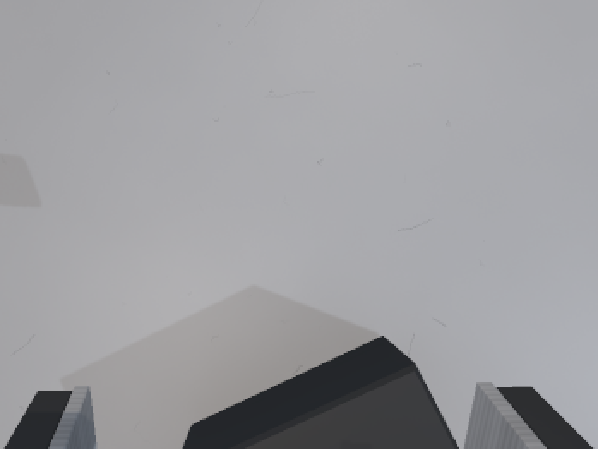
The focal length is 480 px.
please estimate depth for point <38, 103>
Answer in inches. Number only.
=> 6.9
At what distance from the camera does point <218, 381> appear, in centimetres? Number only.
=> 17.8
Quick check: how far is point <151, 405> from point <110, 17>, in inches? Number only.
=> 5.9
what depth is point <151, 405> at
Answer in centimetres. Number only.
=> 17.6
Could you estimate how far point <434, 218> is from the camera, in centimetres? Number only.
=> 18.6
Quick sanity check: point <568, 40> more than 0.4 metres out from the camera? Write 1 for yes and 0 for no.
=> 0
